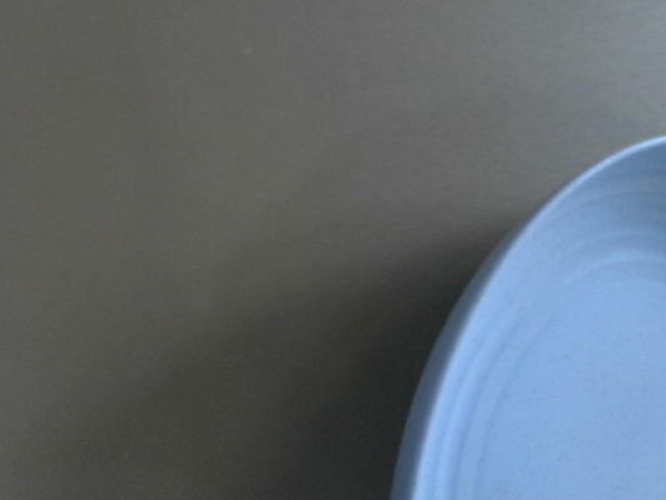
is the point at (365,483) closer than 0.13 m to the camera No.
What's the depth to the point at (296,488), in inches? Estimated at 7.7 in.
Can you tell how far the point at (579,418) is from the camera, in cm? Maybe 19.3 cm.
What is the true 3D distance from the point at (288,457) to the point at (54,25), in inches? Close to 5.9 in.
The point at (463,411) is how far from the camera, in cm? Maybe 17.2 cm.
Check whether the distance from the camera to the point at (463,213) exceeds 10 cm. Yes.
